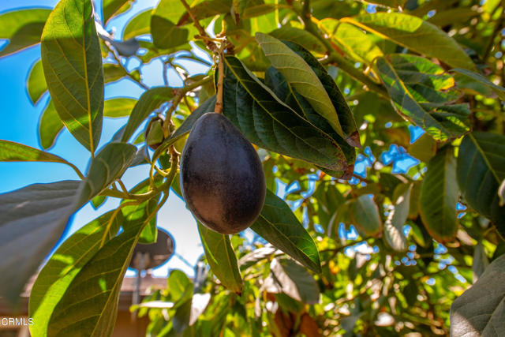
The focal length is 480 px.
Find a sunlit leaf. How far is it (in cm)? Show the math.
Location: (440, 196)
Edges: (439, 241), (443, 147)
Apparent size = sqrt((443 - 439)^2 + (241 - 147)^2) = 94 px
Physical size ≈ 12.4 cm
Depth = focal length * physical size / apparent size = 480 * 12.4 / 94 = 63.3 cm
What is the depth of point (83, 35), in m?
0.437
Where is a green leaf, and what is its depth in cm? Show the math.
Location: (414, 35)
Edges: (343, 18), (474, 65)
Apparent size = sqrt((474 - 343)^2 + (65 - 18)^2) = 139 px
Physical size ≈ 16.4 cm
Depth = focal length * physical size / apparent size = 480 * 16.4 / 139 = 56.6 cm
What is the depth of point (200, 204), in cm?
38.6
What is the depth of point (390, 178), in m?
0.882
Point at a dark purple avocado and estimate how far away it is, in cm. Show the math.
Location: (221, 175)
Edges: (207, 114), (235, 232)
Apparent size = sqrt((235 - 207)^2 + (232 - 114)^2) = 121 px
Physical size ≈ 9.8 cm
Depth = focal length * physical size / apparent size = 480 * 9.8 / 121 = 38.9 cm
